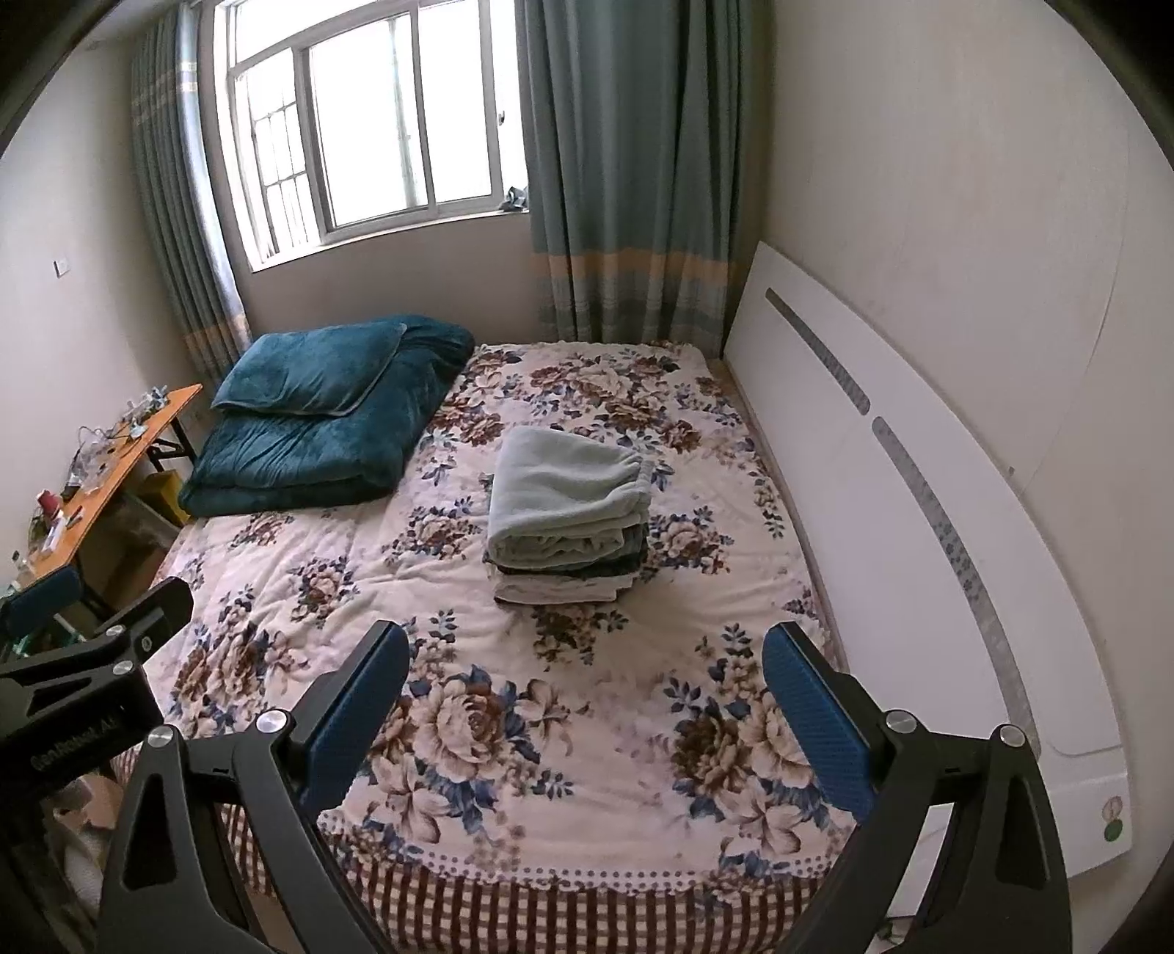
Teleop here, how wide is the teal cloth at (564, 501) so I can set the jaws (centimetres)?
about 26 centimetres
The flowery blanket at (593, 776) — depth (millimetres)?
about 608 millimetres
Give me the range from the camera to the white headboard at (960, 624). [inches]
about 19 inches
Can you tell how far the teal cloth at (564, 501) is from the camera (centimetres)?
about 72 centimetres
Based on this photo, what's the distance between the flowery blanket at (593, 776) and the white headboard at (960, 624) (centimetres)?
about 61 centimetres
